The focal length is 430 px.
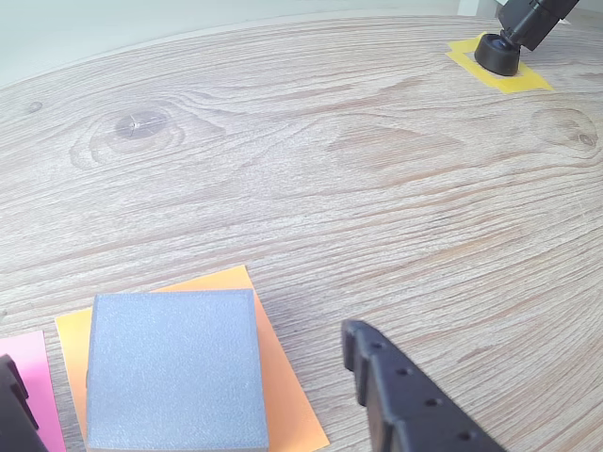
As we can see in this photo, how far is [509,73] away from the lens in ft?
1.540

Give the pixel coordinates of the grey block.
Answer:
(174, 368)

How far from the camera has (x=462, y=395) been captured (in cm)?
24.0

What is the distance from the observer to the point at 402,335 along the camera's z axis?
269mm

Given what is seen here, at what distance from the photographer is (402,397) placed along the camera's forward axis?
3.50 inches

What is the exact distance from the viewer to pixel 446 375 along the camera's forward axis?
0.819ft

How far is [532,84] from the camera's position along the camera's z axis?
0.470 metres

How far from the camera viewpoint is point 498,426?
22.3 centimetres

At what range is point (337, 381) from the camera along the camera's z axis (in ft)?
0.817
